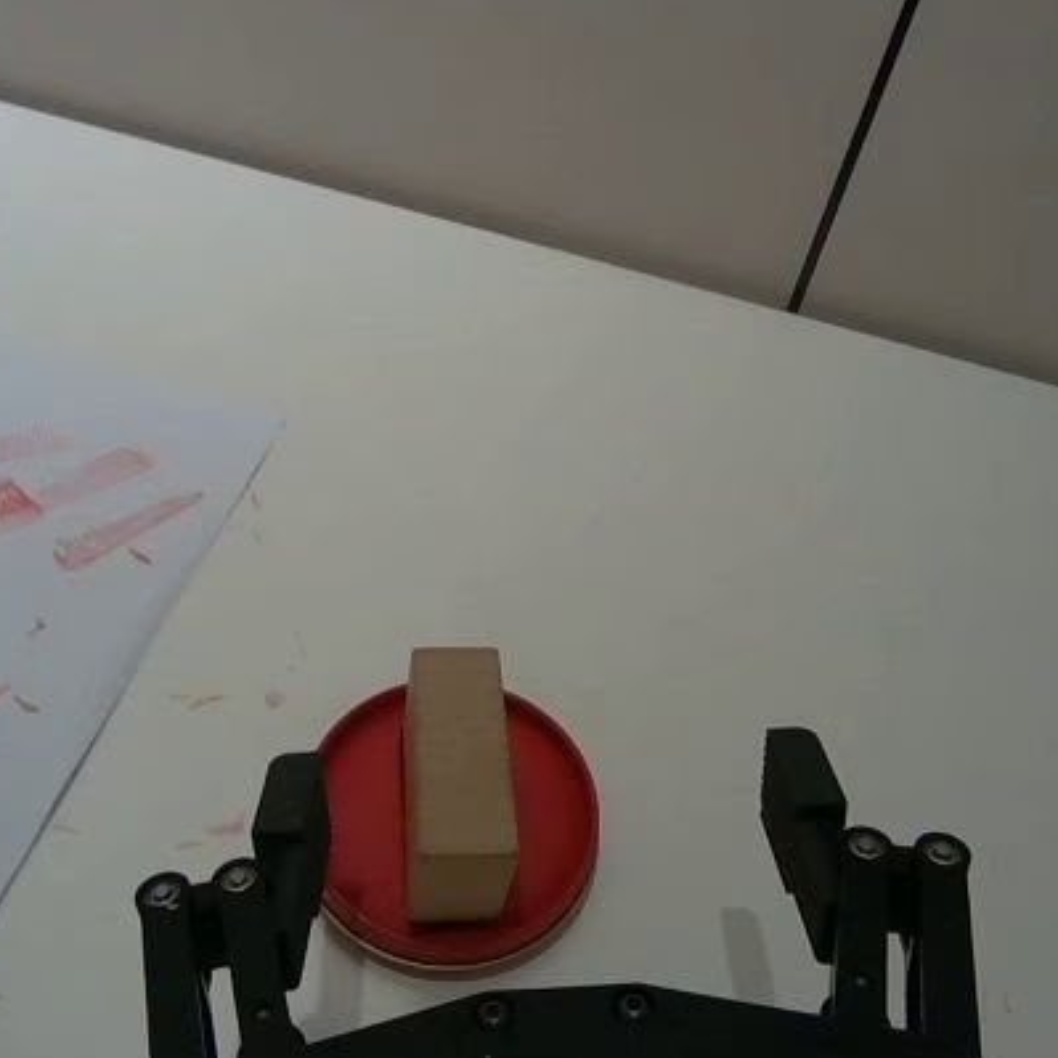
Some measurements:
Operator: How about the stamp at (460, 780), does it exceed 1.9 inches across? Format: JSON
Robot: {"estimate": false}
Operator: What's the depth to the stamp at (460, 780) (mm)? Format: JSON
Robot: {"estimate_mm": 194}
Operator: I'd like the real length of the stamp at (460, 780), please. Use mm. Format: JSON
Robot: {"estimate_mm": 53}
